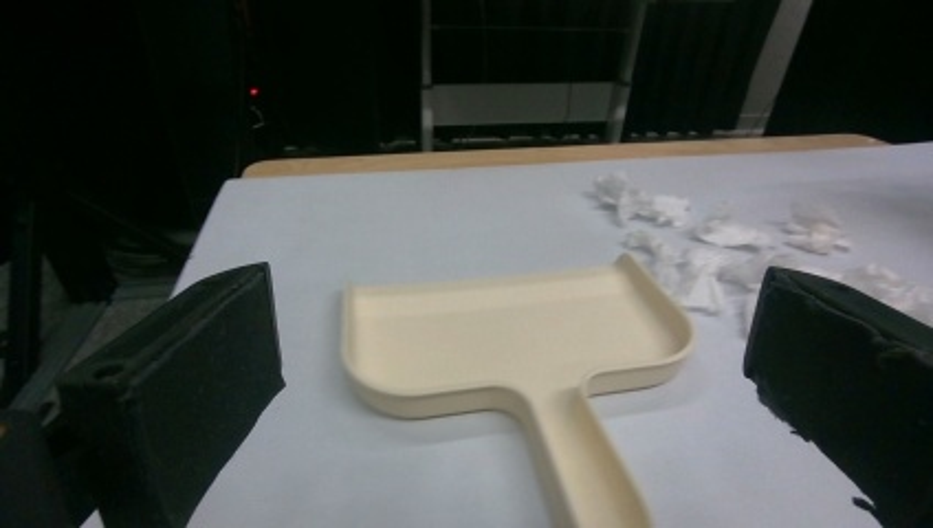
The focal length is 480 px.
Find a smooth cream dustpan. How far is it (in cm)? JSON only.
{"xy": [513, 346], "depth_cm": 24.9}
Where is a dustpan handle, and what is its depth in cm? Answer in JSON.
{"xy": [595, 498], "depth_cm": 18.0}
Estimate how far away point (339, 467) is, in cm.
19.0
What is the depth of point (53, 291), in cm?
125.5
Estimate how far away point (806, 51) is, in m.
1.34
